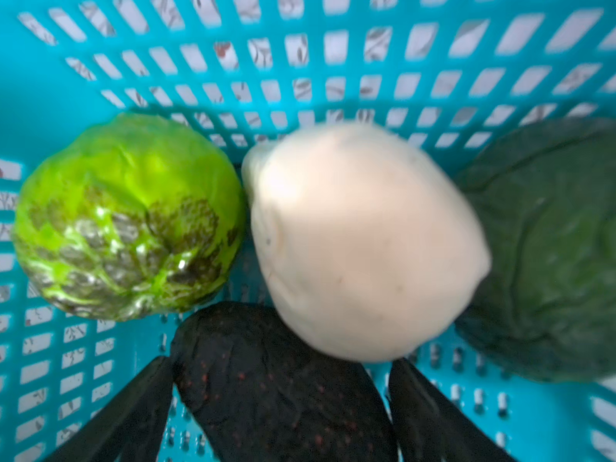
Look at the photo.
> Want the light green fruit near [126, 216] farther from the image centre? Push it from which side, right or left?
right
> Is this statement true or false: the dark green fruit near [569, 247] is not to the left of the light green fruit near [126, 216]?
true
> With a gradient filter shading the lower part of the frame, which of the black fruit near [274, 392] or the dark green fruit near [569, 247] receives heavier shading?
the black fruit
